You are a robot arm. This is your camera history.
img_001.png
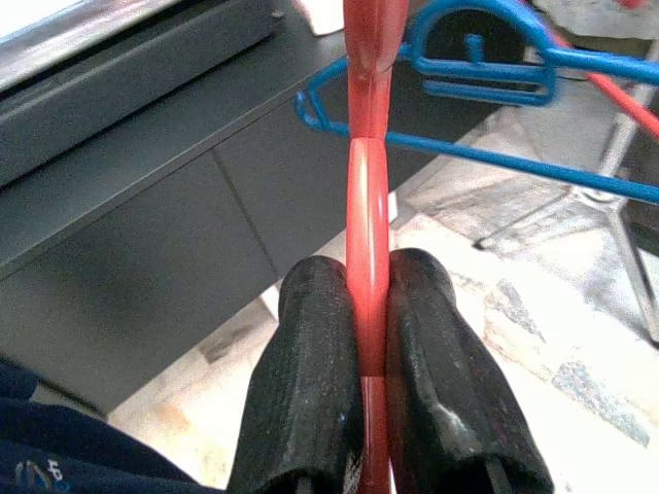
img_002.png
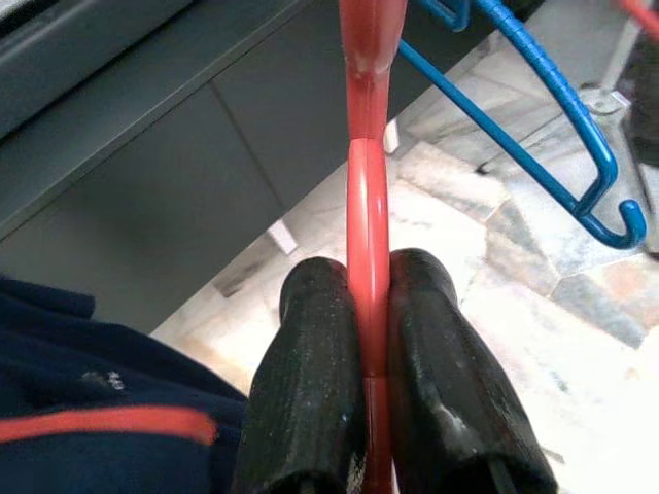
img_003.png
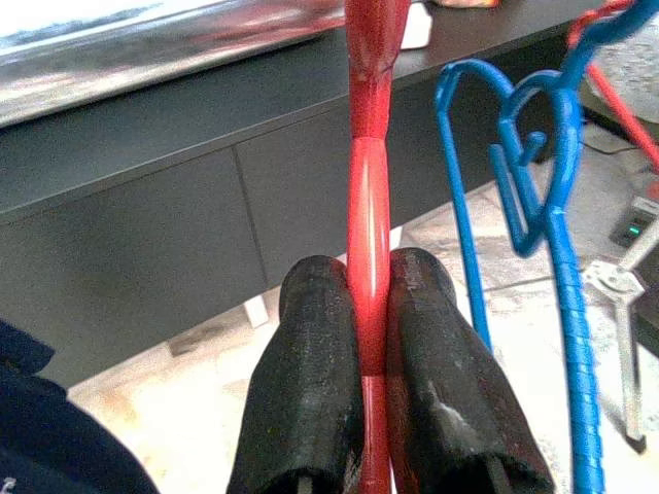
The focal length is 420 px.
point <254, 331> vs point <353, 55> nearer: Point <353, 55>.
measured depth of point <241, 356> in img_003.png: 92.7 centimetres.
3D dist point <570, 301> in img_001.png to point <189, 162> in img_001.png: 83.5 centimetres.
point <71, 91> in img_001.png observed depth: 60.3 centimetres.
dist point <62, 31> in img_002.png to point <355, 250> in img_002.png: 71.5 centimetres.
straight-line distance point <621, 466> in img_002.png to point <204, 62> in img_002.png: 93.7 centimetres.
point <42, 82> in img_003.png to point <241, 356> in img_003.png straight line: 62.2 centimetres.
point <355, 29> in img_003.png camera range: 8.5 centimetres.
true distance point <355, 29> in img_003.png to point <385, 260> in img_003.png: 4.8 centimetres.
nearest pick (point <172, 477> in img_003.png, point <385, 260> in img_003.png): Point <385, 260> in img_003.png.
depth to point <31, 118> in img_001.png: 58.9 centimetres.
